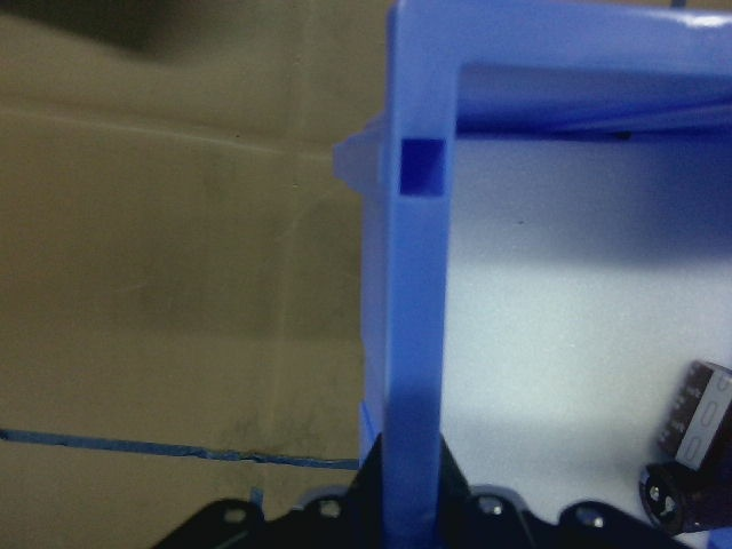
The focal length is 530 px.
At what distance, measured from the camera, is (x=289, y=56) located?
1.095 feet

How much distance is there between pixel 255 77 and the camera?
33.5cm

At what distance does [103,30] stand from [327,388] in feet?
0.92

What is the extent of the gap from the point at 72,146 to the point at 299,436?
25.7 centimetres

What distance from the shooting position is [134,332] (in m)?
0.37

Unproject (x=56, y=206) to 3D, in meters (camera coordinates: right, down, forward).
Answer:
(-0.206, -0.044, 0.346)

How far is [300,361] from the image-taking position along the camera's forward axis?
391 mm

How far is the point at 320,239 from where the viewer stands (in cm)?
36.8

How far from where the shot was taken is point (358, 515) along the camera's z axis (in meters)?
0.11

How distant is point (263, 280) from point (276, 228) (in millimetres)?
39

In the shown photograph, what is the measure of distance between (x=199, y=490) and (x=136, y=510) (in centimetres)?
5.2

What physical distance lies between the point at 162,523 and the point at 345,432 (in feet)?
0.54

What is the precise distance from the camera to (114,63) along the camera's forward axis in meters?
0.33

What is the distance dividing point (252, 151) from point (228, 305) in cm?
10.9

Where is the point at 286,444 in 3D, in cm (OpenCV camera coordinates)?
(-6.5, 13.2, 40.8)

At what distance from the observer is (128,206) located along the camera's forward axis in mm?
350

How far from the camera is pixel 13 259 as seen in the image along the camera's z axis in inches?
13.86

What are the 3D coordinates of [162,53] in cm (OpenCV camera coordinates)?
(-12.9, -13.7, 32.7)

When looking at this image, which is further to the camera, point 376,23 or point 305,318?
point 305,318

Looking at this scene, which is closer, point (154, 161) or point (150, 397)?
point (154, 161)
